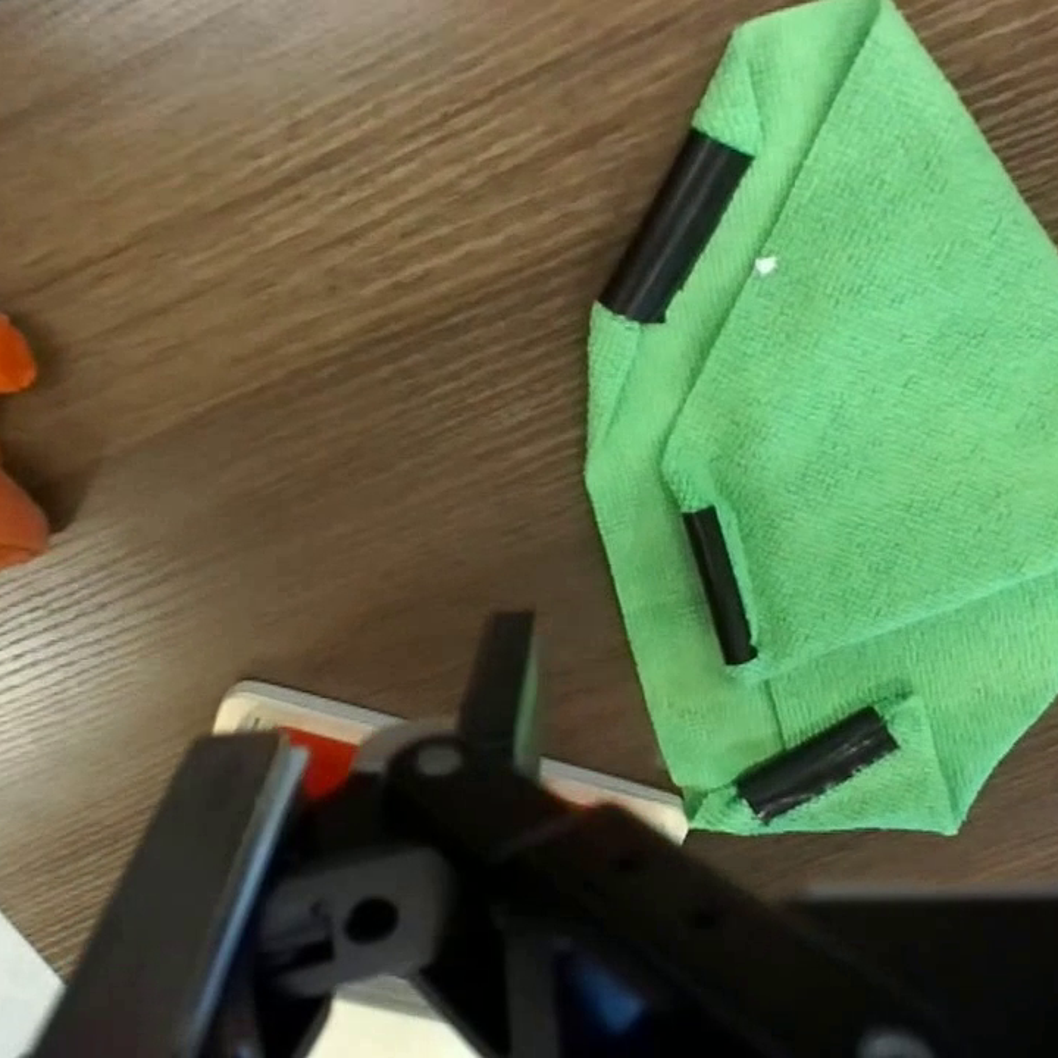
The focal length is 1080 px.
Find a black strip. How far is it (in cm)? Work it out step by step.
Pixel: (709, 166)
Edge pixels: (627, 318), (722, 144)
Size in pixels = √((722 - 627)² + (318 - 144)²) = 198 px
Actual size ≈ 4.9 cm
Distance = focal length × actual size / size in pixels = 1080 × 4.9 / 198 = 26.7 cm
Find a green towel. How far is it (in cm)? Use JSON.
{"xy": [879, 394], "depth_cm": 29.2}
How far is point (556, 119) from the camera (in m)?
0.277
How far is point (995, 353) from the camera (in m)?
0.288
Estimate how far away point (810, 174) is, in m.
0.276
